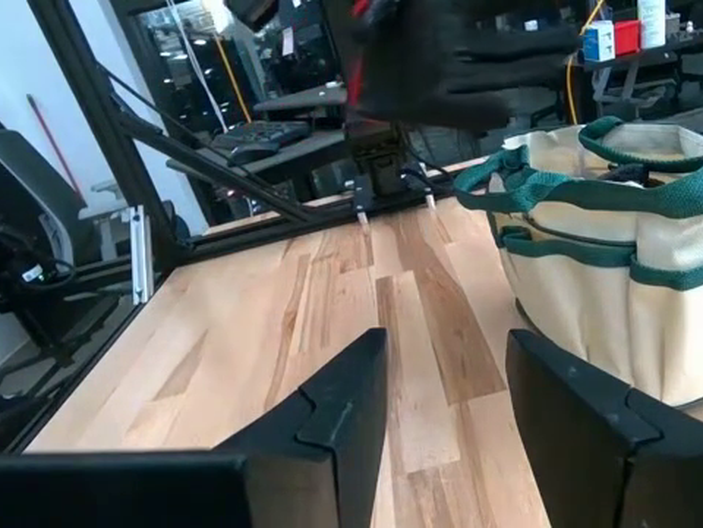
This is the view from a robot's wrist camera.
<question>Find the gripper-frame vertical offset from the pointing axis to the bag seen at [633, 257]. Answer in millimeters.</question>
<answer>down 24</answer>
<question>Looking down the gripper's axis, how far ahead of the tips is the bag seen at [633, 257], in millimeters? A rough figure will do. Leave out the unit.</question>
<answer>130</answer>
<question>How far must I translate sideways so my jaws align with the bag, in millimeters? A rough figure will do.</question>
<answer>right 104</answer>
